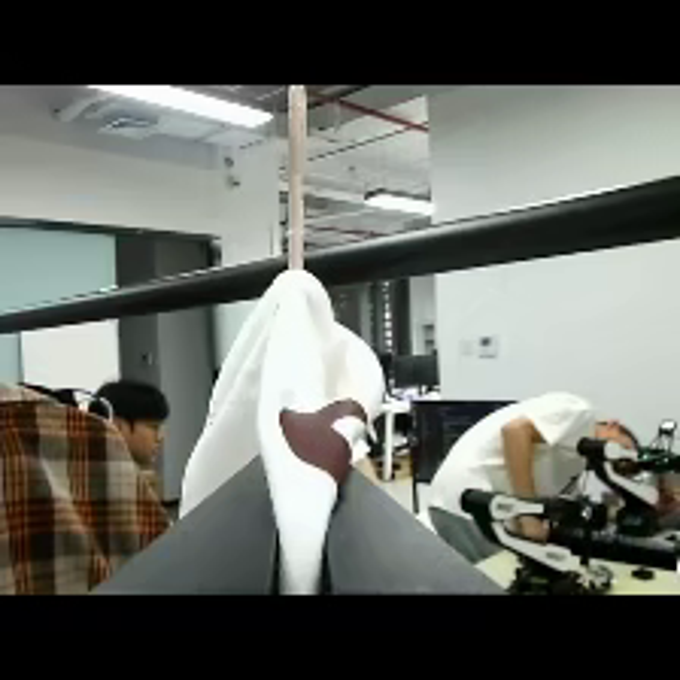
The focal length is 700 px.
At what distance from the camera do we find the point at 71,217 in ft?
17.581

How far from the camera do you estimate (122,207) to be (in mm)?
5578

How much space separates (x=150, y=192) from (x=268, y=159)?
1183 mm

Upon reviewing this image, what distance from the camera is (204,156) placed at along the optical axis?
595.6cm

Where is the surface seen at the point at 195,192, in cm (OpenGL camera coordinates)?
(-84.4, 157.2, -590.3)

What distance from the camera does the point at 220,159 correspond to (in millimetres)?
6023

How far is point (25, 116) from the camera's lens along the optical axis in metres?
5.217

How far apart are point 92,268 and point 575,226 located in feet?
17.913

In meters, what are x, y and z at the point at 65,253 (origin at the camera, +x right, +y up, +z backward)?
(-1.777, 0.962, -5.376)

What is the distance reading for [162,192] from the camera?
575.7 cm

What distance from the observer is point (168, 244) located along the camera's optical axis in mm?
5820

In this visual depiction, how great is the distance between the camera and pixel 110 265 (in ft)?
18.252

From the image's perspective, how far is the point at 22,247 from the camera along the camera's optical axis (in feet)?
17.066

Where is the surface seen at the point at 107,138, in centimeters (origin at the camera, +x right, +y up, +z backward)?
(-149.1, 190.9, -554.0)
